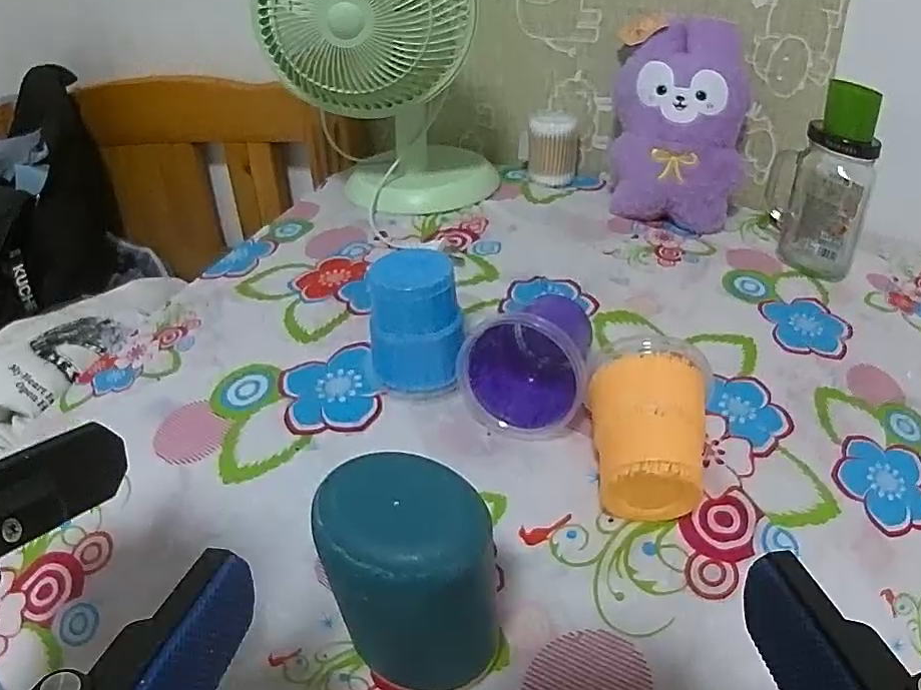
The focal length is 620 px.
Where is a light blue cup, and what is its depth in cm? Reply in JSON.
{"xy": [412, 322], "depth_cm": 36.9}
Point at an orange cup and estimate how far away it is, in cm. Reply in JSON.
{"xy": [648, 434], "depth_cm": 30.1}
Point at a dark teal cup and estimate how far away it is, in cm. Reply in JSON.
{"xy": [407, 569], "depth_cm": 18.4}
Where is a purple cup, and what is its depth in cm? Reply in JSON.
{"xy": [523, 369], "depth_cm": 40.6}
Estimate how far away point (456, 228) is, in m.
0.596
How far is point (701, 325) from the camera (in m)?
0.468
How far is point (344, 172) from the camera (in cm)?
71.9
